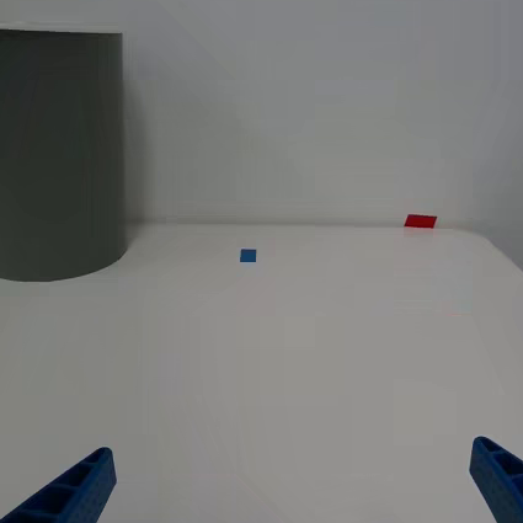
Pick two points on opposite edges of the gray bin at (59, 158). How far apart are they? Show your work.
Physical size ≈ 22.7 cm
Edge pixels: (63, 32), (63, 278)
Apparent size = 278 − 32 = 246 px
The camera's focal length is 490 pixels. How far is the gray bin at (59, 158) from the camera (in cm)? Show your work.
Depth = focal length × physical size / apparent size = 490 × 22.7 / 246 = 45.2 cm
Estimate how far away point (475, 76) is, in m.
0.597
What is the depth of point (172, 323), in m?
0.442
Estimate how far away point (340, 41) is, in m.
0.564
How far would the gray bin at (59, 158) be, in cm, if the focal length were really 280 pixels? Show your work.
Depth = focal length × physical size / apparent size = 280 × 22.7 / 246 = 25.8 cm
